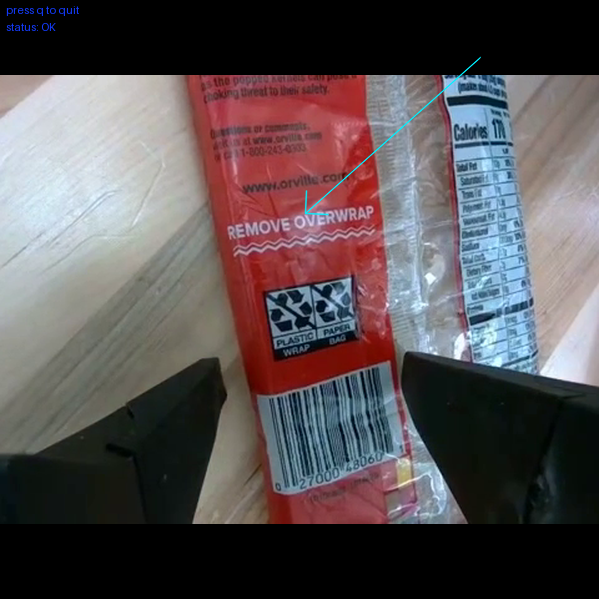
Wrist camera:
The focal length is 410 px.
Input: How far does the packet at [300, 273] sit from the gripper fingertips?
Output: About 2.9 cm.
